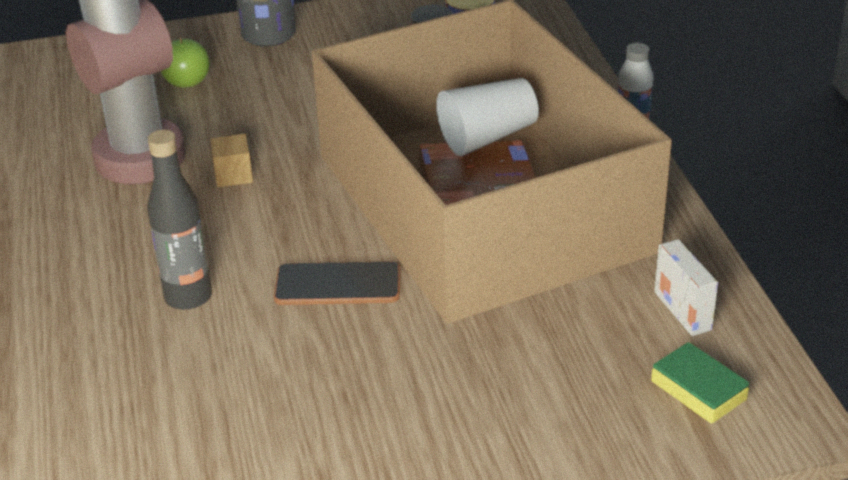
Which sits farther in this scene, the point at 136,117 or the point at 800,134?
the point at 800,134

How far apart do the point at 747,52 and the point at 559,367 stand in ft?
8.500

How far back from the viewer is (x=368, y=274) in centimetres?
173.2

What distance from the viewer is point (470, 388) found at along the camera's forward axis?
5.173 ft

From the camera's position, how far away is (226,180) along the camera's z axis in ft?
6.237

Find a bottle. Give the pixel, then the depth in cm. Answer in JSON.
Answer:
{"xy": [176, 228], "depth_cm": 162.6}

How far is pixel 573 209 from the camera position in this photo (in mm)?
1653

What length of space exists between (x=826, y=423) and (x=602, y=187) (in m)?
0.371

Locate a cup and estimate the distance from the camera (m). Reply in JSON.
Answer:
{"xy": [485, 113], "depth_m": 1.835}

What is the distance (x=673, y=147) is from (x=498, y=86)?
1.831m

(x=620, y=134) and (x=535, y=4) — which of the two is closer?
(x=620, y=134)

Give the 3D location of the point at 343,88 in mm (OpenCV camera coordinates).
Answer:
(-102, -192, 1773)

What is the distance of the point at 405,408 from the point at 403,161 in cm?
29.3

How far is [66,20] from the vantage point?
4.251 m

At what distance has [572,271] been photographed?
1.711 meters

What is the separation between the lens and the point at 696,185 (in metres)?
3.473

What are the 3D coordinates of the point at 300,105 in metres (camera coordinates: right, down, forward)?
(-0.182, -0.199, 2.065)

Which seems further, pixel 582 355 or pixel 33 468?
pixel 582 355

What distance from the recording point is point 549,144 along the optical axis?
195.8 centimetres
